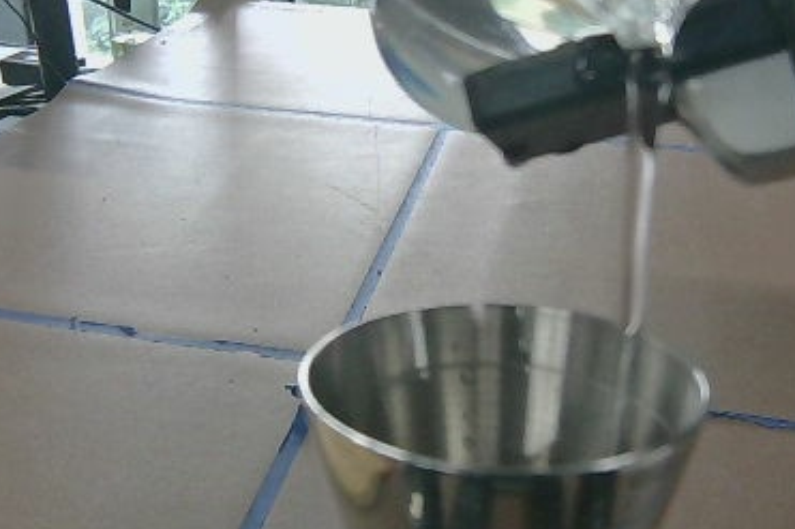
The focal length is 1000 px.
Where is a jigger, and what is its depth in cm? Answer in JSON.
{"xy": [551, 497], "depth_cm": 18.0}
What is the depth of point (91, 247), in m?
0.737
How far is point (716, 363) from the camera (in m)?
0.619
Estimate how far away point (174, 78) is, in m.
1.083
